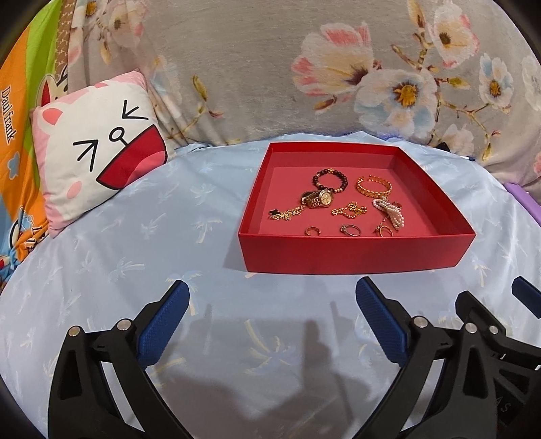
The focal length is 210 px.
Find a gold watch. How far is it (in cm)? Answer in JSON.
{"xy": [314, 199], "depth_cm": 26.0}
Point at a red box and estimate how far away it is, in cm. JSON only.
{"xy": [361, 255], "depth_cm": 16.2}
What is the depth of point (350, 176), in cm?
32.9
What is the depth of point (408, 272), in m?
0.171
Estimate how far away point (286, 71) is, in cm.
35.8
